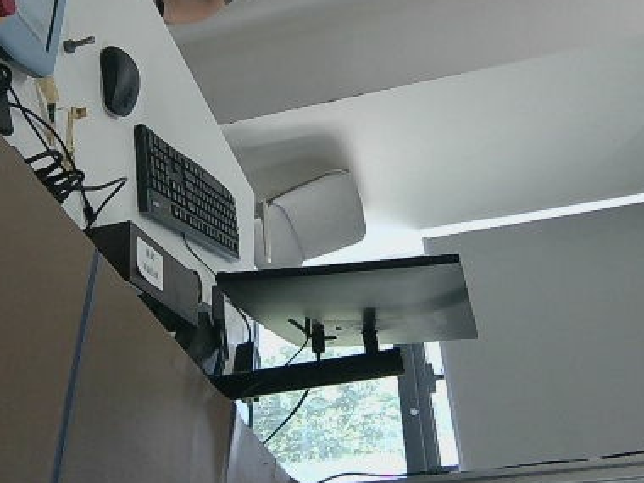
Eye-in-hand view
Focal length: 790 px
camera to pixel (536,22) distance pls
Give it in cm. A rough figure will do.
The depth is 230 centimeters.
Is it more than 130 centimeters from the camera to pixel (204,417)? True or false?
False.
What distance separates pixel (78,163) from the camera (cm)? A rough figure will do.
99 centimeters.
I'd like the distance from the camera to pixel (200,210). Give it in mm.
It's 1382 millimeters away.
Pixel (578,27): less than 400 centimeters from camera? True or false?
True.
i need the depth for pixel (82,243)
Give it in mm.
The depth is 757 millimeters.
